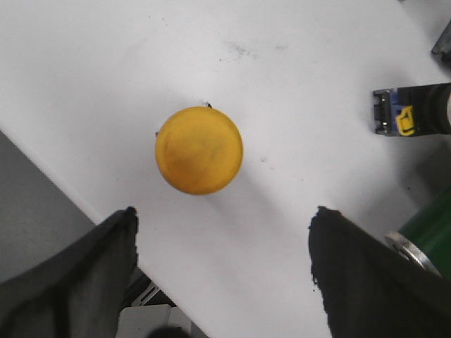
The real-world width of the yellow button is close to 0.037 m.
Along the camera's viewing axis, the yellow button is 0.147 m out.
